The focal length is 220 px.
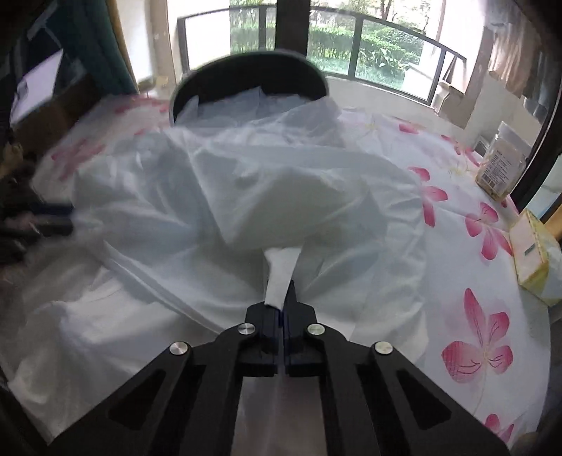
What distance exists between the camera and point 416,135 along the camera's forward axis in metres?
0.274

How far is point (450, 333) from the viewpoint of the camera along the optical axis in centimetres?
10.5

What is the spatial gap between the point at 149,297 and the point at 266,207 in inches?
3.77

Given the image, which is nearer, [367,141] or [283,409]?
[283,409]

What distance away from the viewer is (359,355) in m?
0.067

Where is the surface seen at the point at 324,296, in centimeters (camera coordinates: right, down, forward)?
(2.7, 3.8, 12.1)

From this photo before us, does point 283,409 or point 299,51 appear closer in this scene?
point 283,409

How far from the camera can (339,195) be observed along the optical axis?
0.452 feet

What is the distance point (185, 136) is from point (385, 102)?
1.804 m

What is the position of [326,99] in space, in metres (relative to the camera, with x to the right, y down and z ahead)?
(0.060, -0.166, 0.229)

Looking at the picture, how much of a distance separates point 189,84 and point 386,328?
14.55 inches

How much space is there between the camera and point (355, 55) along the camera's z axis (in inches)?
46.84

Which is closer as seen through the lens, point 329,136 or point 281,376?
point 281,376

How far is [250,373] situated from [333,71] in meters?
1.942

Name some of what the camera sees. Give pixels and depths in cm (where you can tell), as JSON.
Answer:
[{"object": "clear jar", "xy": [500, 165]}, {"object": "white garment", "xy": [246, 197], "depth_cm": 14.2}, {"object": "yellow tissue box", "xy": [533, 259]}, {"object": "dark round-backed chair", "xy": [246, 70], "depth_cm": 28.2}]

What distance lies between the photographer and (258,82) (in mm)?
302

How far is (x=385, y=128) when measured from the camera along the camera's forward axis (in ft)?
0.907

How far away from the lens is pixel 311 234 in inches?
5.43
